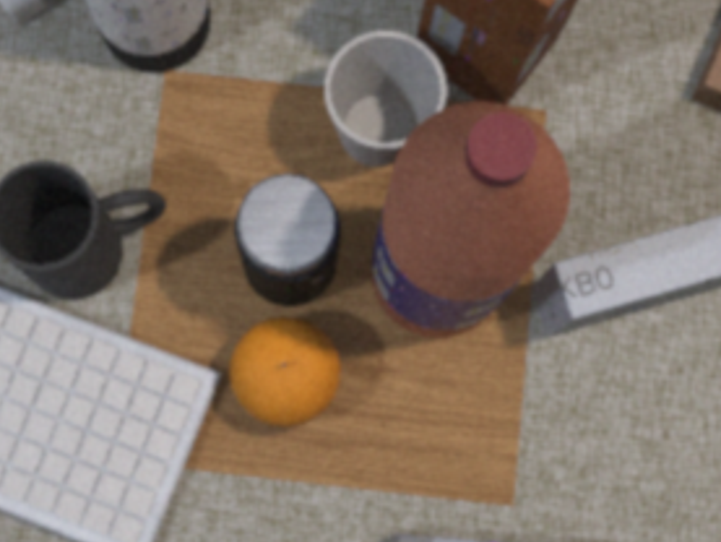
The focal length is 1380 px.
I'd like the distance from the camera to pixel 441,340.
I'd estimate 90.3cm.

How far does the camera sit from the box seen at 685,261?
Its depth is about 82.9cm.

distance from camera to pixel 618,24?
That's 94.6cm.

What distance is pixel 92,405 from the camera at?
87.1cm or so.

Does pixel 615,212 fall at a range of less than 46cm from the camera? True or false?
False

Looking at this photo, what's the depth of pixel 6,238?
Approximately 83.3cm.

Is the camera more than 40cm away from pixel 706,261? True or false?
True

